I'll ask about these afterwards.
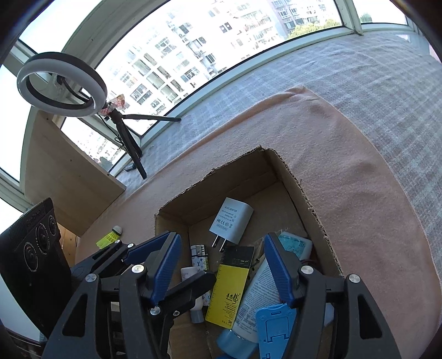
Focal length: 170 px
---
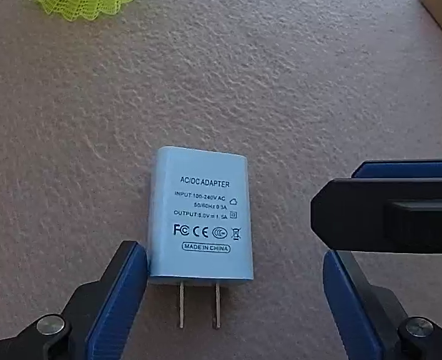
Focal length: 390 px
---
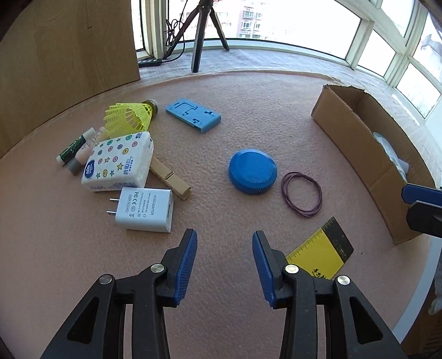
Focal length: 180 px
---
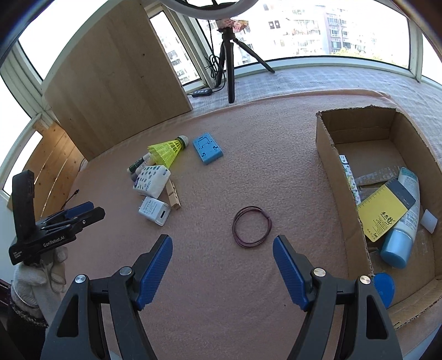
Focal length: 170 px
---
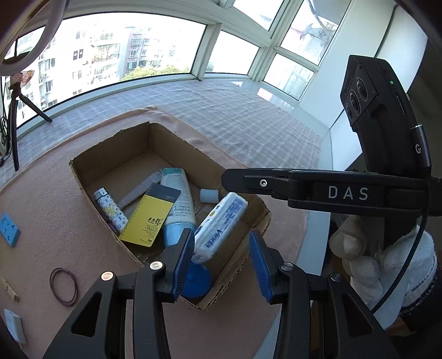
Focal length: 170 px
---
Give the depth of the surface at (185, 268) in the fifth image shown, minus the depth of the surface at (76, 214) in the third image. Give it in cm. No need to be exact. -6
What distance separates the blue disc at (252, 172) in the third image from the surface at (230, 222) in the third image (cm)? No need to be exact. 5
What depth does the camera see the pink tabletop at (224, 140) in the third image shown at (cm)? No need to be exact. 21
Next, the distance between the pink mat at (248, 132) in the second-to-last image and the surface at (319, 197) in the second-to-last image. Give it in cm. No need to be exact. 17
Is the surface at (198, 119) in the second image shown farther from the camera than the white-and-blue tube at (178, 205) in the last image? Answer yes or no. no
